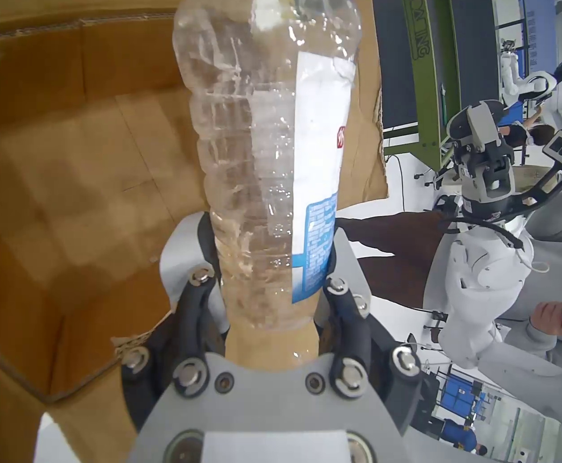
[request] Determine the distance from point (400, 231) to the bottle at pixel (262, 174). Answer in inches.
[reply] ~34.8 in
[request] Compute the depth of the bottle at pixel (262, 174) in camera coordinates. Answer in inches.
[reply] ~3.3 in
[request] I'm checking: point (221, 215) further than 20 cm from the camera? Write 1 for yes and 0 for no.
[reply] 0
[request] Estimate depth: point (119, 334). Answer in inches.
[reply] ~7.5 in
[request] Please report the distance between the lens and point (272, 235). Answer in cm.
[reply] ~9.3 cm
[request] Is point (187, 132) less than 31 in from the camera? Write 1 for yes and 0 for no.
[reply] 1
